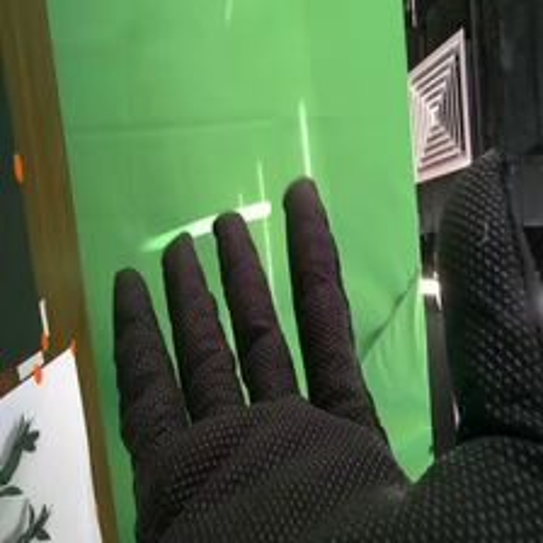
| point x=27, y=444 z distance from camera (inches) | 10.1 |
